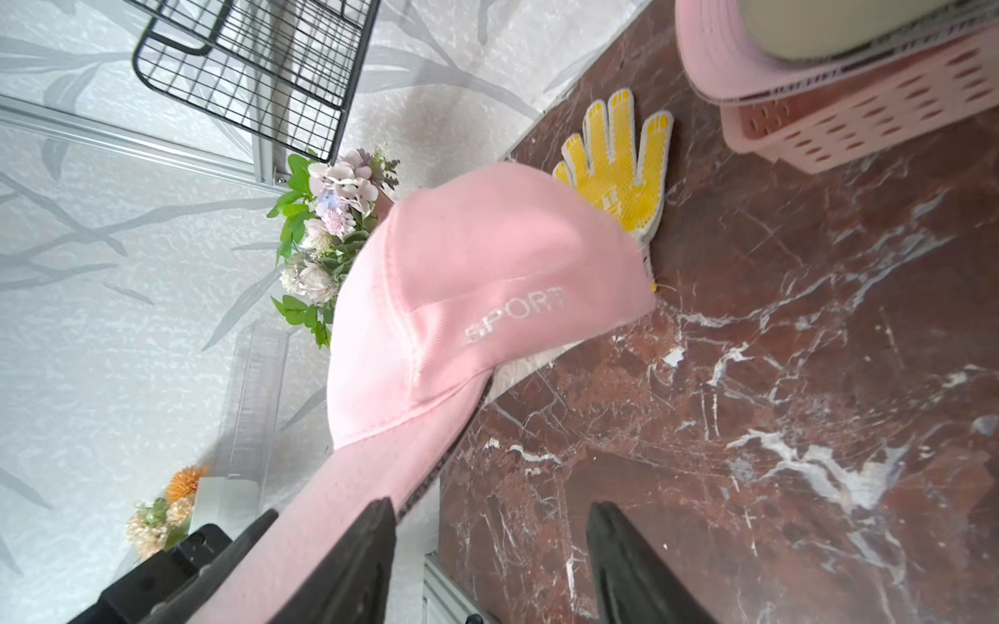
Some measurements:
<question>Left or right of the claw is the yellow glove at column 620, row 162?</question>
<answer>right</answer>
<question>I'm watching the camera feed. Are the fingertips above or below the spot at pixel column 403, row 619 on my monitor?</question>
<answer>above</answer>
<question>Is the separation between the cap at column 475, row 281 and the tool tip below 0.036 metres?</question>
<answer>no</answer>
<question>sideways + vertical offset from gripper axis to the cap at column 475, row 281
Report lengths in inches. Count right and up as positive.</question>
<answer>[-0.2, 1.5]</answer>
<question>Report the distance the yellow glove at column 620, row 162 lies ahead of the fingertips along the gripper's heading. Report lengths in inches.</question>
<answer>13.9</answer>
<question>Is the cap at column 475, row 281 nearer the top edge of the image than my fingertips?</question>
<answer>yes</answer>
